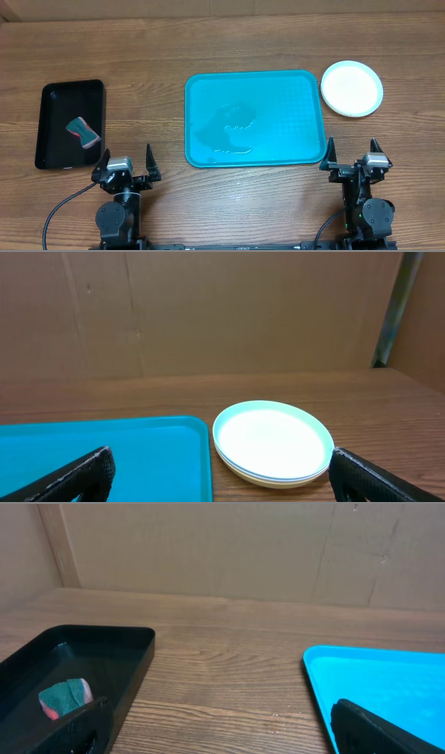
Distance the end effector must still advance to draw level with the black tray @ (105, 654)? Roughly is fine. Say it as you would aloud.
Two hundred fifty-five millimetres
Range to the sponge @ (64, 697)? Roughly is fine. Say it as you would aloud.
Two hundred sixty-five millimetres
Side offset from my fingertips to the black tray @ (105, 654)? Roughly is fine. Say it as you would aloud.
Left: two hundred one millimetres
Is the gripper to the left of the sponge @ (64, 697) in the image? Yes or no?
No
how far ahead along the gripper direction is the teal tray @ (390, 685)
Roughly is fine. Say it as you would aloud.
One hundred ninety-six millimetres
gripper has to go left to reach the teal tray @ (390, 685)? Yes or no?
No
